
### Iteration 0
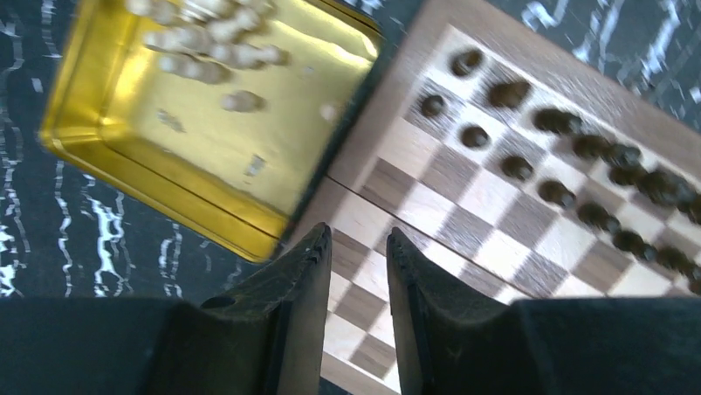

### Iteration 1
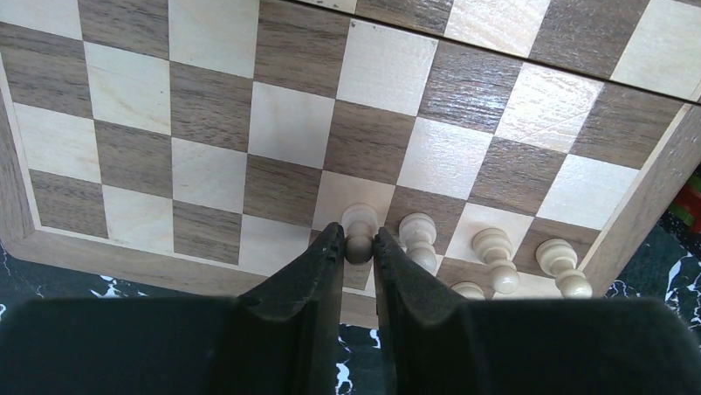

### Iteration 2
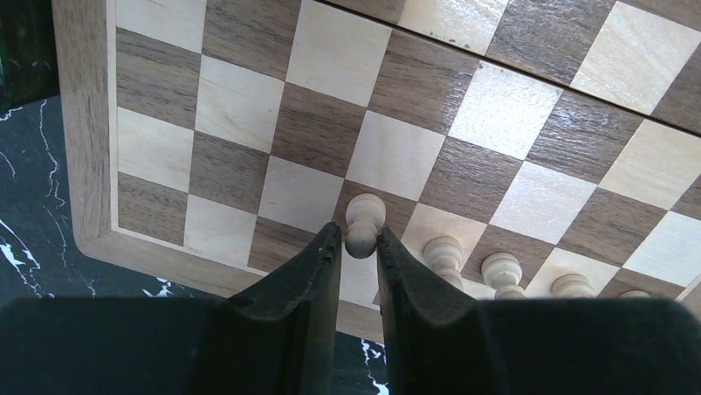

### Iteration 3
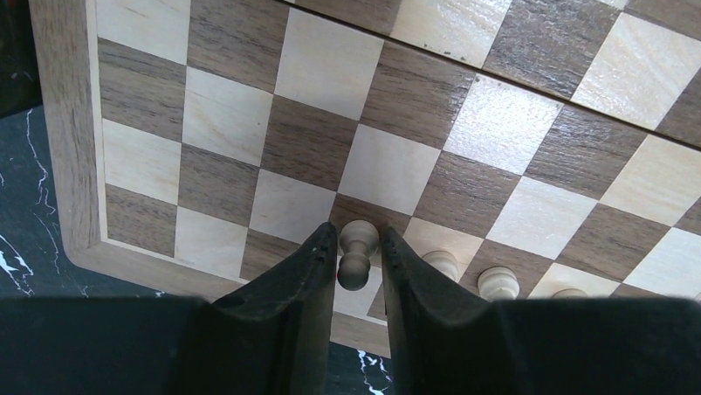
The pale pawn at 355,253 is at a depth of 5.3 in.
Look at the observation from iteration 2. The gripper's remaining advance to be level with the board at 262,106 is 1.2 in.
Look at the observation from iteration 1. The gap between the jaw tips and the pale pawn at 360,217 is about 0.3 in.
